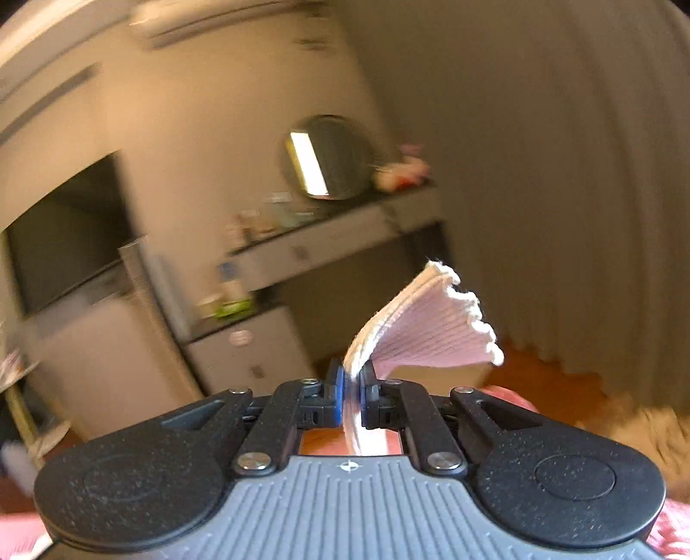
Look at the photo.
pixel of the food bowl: no food bowl visible
lens-to-spot at (464, 57) distance: 79.6 cm
depth reading for the curtain seen at (561, 172): 69.8 cm
